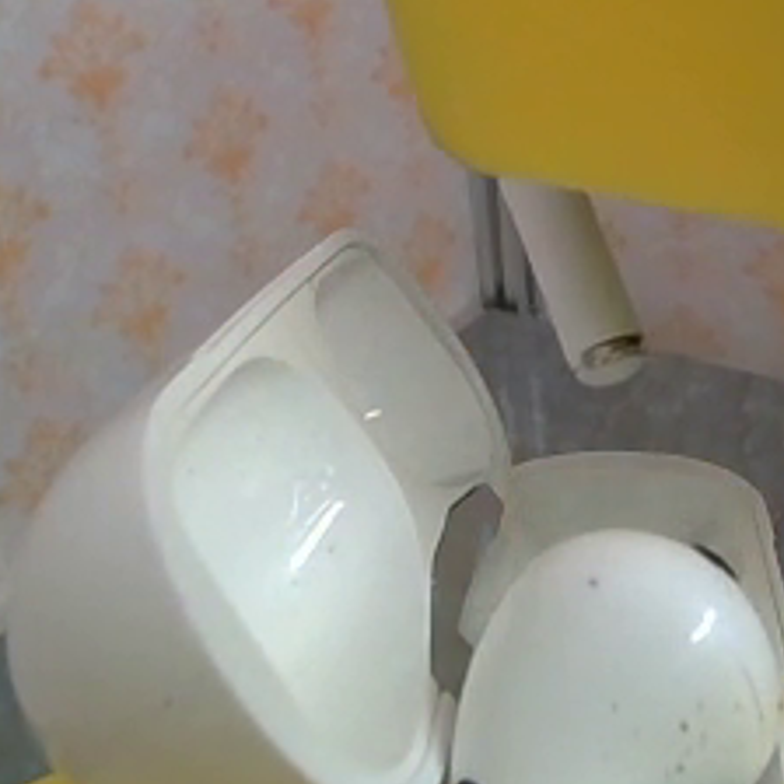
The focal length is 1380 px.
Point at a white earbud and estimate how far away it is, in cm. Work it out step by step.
Pixel: (624, 687)
Endpoints: (468, 684), (757, 780)
Span in the image = √((757 - 468)² + (780 - 684)²) = 305 px
Actual span ≈ 1.4 cm
Depth = focal length × actual span / span in the image = 1380 × 1.4 / 305 = 6.3 cm
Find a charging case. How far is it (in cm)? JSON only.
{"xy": [218, 624], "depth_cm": 5.2}
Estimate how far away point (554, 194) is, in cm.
9.6
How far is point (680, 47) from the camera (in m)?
0.071
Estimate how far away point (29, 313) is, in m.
0.635
